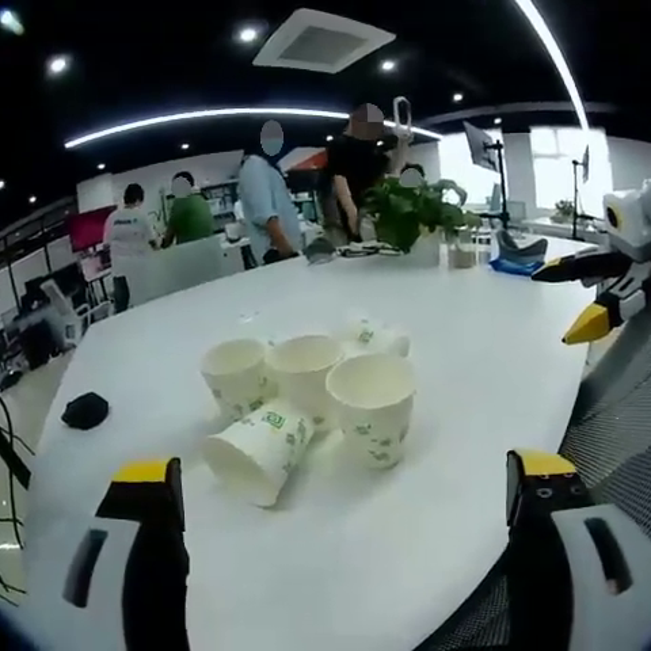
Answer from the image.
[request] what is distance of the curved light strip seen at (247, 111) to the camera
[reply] It's about 3.06 m away.
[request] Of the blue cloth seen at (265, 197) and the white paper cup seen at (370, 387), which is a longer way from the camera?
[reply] I'd go with the blue cloth.
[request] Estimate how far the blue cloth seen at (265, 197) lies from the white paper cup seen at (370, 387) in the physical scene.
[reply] Just about 1.46 m.
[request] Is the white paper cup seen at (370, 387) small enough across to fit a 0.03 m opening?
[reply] no
